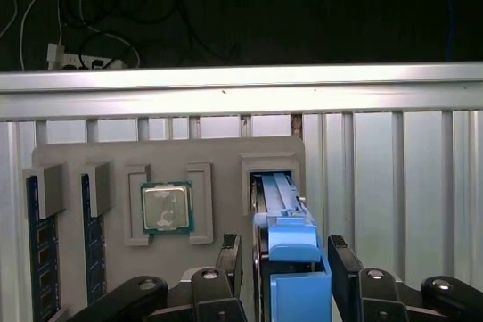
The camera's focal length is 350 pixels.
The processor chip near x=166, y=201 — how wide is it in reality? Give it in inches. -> 1.4 inches
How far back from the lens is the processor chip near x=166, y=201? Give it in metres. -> 0.255 metres
